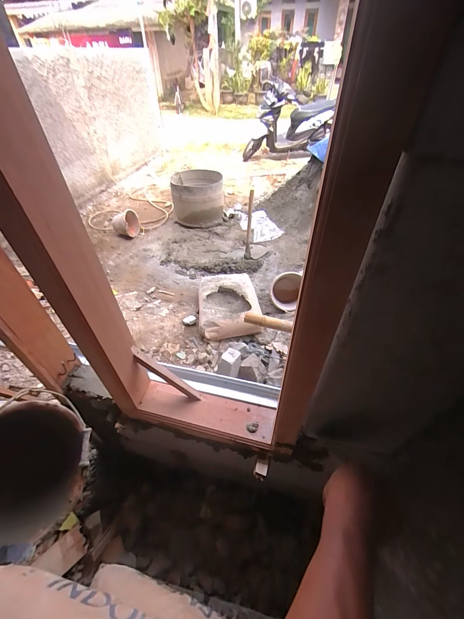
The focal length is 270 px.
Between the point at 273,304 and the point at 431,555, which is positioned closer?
the point at 431,555

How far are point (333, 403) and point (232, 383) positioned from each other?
397 millimetres

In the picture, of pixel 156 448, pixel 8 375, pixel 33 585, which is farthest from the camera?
pixel 8 375

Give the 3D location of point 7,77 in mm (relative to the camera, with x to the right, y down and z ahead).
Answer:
(-268, -277, 322)

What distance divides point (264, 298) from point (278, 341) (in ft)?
1.68

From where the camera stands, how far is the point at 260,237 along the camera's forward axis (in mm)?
2866

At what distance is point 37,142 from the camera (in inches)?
14.55

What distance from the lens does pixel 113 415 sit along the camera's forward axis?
814 millimetres

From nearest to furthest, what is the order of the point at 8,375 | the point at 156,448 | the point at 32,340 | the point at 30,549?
1. the point at 30,549
2. the point at 32,340
3. the point at 156,448
4. the point at 8,375

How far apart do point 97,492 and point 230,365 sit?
75.5cm

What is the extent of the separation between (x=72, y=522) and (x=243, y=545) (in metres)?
0.64

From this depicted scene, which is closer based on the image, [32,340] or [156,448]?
[32,340]

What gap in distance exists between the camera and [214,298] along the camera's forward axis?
200.2 cm

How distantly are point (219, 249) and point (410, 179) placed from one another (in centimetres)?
261.9

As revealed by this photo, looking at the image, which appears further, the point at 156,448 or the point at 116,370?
the point at 156,448

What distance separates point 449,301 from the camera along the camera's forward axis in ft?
1.01

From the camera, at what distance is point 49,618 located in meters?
0.36

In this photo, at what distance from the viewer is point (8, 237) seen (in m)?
0.40

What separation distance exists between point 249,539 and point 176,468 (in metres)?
0.40

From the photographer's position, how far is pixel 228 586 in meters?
0.87

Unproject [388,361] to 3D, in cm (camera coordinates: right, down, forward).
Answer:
(23.6, 7.8, 40.6)

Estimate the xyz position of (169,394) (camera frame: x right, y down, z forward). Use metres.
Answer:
(-0.188, 0.256, 0.812)

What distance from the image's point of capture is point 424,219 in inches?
9.75
